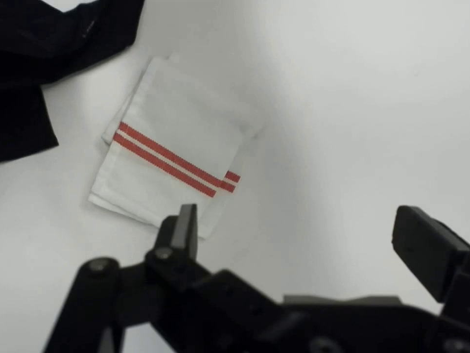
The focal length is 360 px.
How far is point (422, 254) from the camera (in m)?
0.139
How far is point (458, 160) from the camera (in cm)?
51.9
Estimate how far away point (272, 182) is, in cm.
47.9
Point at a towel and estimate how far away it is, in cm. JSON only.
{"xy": [177, 142], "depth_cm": 44.7}
